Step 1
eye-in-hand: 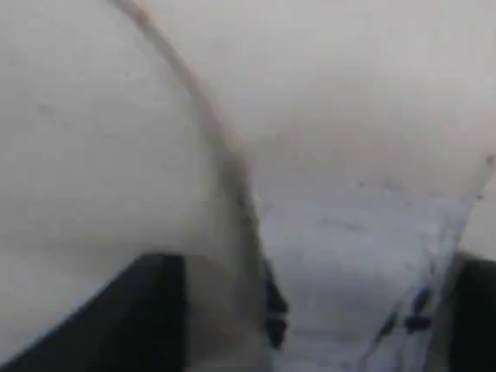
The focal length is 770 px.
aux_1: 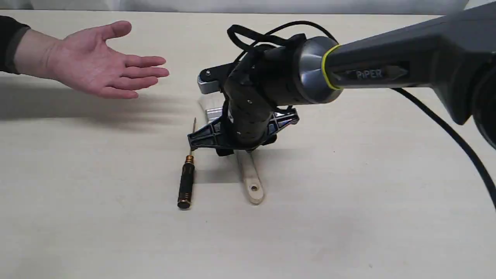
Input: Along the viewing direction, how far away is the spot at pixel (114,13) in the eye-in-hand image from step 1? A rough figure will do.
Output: Around 5 in.
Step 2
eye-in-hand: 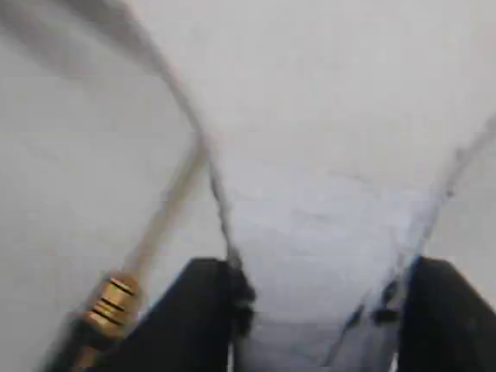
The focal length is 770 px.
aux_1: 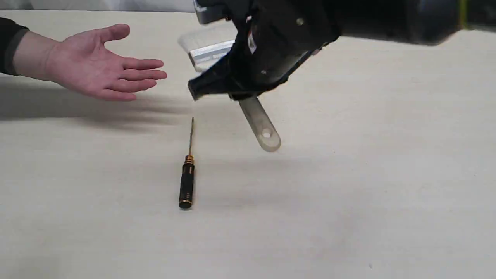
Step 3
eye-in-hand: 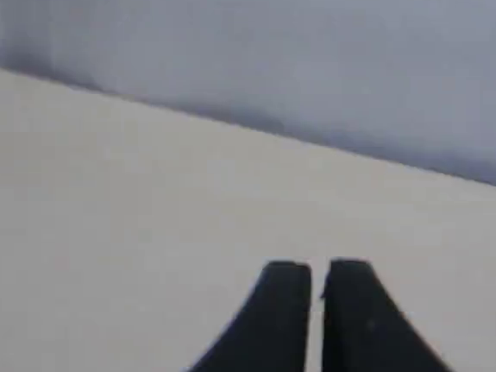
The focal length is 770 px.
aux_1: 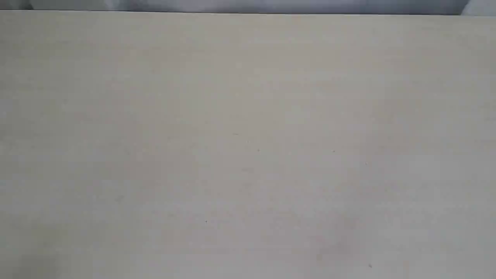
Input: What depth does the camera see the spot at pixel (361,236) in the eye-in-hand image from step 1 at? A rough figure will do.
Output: Maybe 5 in.
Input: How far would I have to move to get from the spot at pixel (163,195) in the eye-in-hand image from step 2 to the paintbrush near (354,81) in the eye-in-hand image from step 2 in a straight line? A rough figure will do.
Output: About 7 in, straight-line.
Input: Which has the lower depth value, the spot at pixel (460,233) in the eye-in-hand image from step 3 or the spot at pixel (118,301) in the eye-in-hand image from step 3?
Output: The closer one is the spot at pixel (118,301) in the eye-in-hand image from step 3.
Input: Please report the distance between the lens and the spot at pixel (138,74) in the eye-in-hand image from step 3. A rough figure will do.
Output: Close to 33 in.
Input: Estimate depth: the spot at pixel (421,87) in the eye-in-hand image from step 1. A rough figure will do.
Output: 5 in.
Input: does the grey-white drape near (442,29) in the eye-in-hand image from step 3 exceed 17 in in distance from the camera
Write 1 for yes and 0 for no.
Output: 1
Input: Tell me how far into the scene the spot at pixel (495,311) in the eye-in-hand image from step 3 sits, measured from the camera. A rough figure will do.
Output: Depth: 22 in.
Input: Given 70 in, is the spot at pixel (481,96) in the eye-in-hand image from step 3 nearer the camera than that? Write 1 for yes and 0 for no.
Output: 1
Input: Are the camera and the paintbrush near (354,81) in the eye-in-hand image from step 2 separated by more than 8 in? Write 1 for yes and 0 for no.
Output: 0
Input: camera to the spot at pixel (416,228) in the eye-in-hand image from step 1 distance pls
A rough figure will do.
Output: 5 in.
